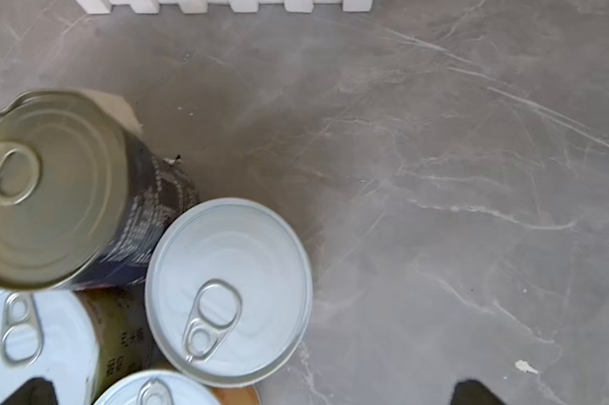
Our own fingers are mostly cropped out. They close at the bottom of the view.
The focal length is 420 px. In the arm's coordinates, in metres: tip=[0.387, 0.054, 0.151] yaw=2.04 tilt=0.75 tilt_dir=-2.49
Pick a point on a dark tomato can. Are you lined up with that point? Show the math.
Dark tomato can: pixel (68, 200)
Going straight down, the gripper lands at: (280, 350)
Gap right in the picture ≈ -0.075 m
Gap up in the picture ≈ 0.051 m
Picture right, in the arm's axes = (cos(yaw), sin(yaw)) = (cos(2.04), sin(2.04)) = (-0.452, 0.892)
Picture up, in the arm's axes = (-sin(yaw), cos(yaw)) = (-0.892, -0.452)
Move = gap right * picture right + gap up * picture up = -0.075 * (-0.452, 0.892) + 0.051 * (-0.892, -0.452) = (-0.012, -0.090) m
Goal = tip + move = (0.387, 0.054) + (-0.012, -0.090) = (0.375, -0.036) m
Length of the move = sqrt((-0.012)^2 + (-0.090)^2) = 0.091 m
Lined up (within 0.02 m)? 0.091 >= 0.02, so no
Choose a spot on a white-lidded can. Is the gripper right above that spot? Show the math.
White-lidded can: pixel (230, 265)
Going straight down, the gripper lands at: (280, 350)
Gap right in the picture ≈ -0.023 m
Gap up in the picture ≈ 0.033 m
Picture right, in the arm's axes = (cos(yaw), sin(yaw)) = (cos(2.04), sin(2.04)) = (-0.452, 0.892)
Picture up, in the arm's axes = (-sin(yaw), cos(yaw)) = (-0.892, -0.452)
Move = gap right * picture right + gap up * picture up = -0.023 * (-0.452, 0.892) + 0.033 * (-0.892, -0.452) = (-0.019, -0.035) m
Goal = tip + move = (0.387, 0.054) + (-0.019, -0.035) = (0.368, 0.019) m
Length of the move = sqrt((-0.019)^2 + (-0.035)^2) = 0.040 m
Lined up (within 0.02 m)? 0.040 >= 0.02, so no
